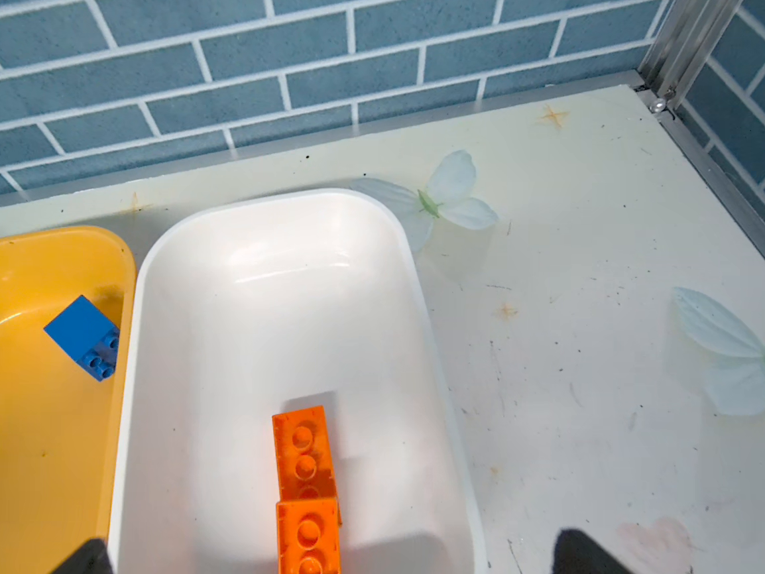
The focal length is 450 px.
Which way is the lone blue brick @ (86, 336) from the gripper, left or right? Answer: Left.
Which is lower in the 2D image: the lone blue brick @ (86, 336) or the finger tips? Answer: The finger tips.
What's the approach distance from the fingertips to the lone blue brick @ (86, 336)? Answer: 7.6in.
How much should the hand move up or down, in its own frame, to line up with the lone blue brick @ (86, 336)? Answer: Down by 2.6in.
